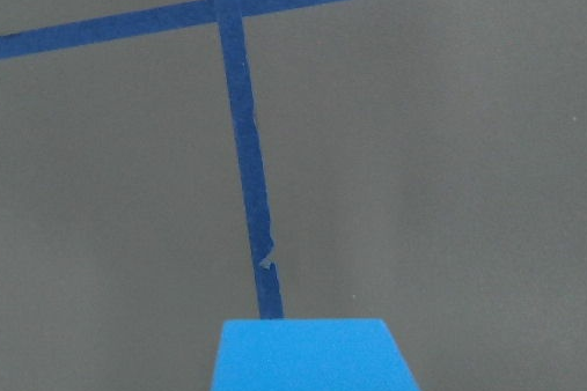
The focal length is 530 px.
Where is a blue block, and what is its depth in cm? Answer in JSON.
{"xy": [281, 371], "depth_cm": 10.9}
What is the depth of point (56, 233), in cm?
23.1
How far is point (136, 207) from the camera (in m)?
0.227
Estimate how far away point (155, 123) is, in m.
0.224
